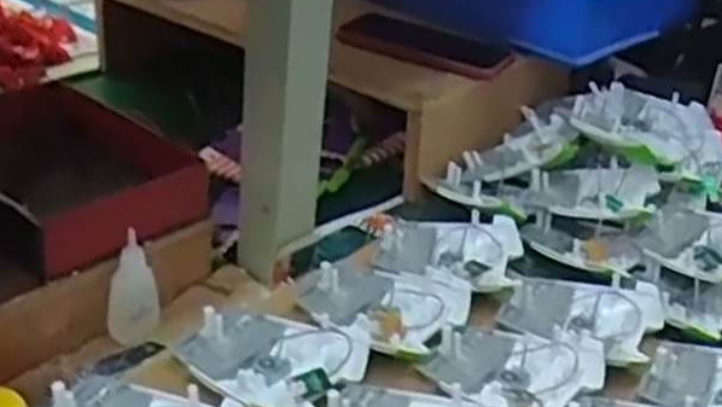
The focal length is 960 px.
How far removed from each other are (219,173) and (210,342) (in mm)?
260

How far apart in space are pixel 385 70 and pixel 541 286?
0.252 metres

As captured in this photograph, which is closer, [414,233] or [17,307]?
[17,307]

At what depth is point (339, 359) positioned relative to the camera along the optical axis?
0.621 m

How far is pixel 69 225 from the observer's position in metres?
0.603

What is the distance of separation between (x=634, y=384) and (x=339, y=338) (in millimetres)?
204

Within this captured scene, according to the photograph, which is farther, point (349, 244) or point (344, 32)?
point (344, 32)

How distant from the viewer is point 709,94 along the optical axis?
3.523ft

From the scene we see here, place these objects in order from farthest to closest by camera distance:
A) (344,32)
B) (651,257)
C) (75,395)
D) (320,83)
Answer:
(344,32) → (651,257) → (320,83) → (75,395)

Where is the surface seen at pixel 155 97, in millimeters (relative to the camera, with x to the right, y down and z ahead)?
(-200, -103, 965)

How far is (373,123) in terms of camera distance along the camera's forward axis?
976 millimetres

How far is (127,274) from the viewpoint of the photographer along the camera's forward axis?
2.094 feet

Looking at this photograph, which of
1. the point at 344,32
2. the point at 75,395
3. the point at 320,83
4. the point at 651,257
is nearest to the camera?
the point at 75,395

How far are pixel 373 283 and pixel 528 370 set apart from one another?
0.137m

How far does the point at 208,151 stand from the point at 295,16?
278mm

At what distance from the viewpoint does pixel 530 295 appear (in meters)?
0.712

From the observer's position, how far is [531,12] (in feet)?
3.263

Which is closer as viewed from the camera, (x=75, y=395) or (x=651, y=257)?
(x=75, y=395)

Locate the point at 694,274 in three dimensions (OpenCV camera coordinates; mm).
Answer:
(264, 56, 745)

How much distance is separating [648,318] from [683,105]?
388 mm

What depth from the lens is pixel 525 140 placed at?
0.915 meters

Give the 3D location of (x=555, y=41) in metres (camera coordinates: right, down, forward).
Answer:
(0.209, -0.174, 1.029)

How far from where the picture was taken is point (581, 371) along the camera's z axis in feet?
2.076
